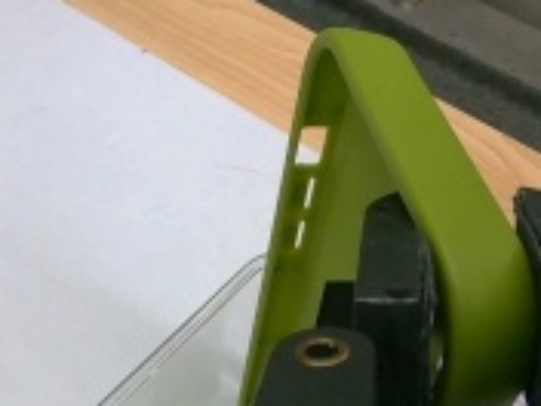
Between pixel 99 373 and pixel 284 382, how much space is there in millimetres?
192

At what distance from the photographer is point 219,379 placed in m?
0.242

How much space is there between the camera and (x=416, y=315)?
7.3 cm

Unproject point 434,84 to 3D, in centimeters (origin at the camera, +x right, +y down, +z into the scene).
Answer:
(34.3, -24.8, 135.8)

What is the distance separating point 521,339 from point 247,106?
297 millimetres

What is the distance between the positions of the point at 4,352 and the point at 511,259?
20.9 centimetres

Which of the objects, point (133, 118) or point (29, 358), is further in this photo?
point (133, 118)

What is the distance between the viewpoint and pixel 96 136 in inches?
12.57

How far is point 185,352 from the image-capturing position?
0.249 metres

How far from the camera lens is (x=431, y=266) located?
85 mm

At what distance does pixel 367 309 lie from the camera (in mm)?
74

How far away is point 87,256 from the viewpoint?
0.907 ft

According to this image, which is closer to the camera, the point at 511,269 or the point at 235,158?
the point at 511,269

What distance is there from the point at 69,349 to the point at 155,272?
4.1cm

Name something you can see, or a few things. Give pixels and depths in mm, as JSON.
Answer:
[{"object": "phone case", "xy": [481, 269], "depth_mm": 82}]

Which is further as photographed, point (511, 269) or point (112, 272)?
point (112, 272)

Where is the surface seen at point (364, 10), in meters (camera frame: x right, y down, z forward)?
(0.216, -0.439, 1.515)

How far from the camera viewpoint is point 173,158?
1.020ft
